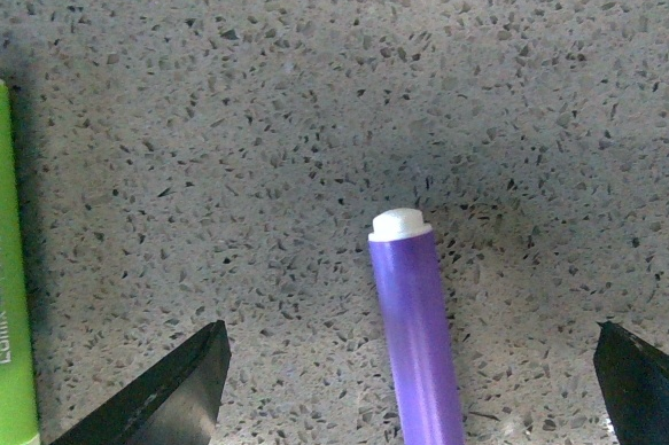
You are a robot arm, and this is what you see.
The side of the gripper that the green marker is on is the left.
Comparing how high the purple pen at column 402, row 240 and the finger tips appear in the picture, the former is higher.
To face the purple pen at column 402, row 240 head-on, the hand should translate 0.1 cm to the left and 1.8 cm up.
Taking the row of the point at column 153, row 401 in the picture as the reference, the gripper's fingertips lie above it.
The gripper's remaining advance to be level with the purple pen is 1.3 cm.
